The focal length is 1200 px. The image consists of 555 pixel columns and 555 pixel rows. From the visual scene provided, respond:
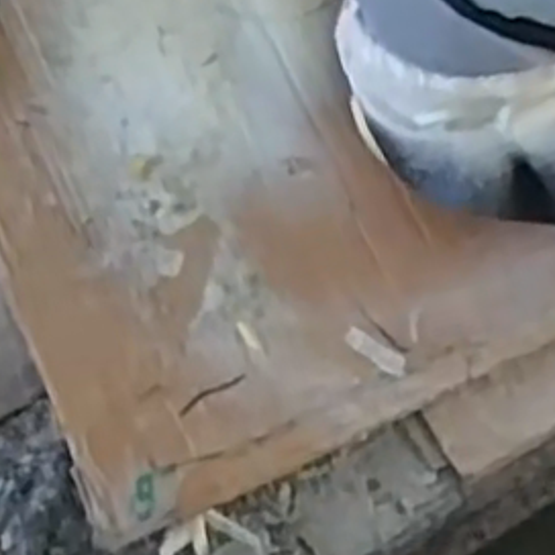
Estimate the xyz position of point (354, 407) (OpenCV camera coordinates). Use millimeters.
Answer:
(43, 74, 683)

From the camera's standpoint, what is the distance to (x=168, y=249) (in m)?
0.71

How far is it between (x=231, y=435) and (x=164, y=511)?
0.06 m

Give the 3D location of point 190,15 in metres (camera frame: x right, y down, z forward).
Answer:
(-0.056, -0.167, 0.766)

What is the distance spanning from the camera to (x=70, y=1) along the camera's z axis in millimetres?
778

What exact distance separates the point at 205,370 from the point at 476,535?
0.66 m

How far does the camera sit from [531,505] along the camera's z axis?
127.3cm

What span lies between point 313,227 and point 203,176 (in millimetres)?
75

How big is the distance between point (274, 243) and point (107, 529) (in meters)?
0.19

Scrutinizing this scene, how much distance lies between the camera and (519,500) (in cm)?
127.2

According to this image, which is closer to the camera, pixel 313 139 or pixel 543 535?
pixel 313 139

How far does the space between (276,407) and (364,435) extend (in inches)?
2.06

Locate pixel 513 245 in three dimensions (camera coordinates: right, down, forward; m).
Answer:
(0.136, -0.018, 0.700)

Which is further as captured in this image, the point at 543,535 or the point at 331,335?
the point at 543,535

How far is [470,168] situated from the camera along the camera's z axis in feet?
2.15

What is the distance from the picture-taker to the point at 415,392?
0.68m

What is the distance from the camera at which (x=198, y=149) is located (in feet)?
2.41

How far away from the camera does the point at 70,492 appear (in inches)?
26.62

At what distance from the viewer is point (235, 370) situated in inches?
26.99

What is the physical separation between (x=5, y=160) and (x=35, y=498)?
21.1 cm
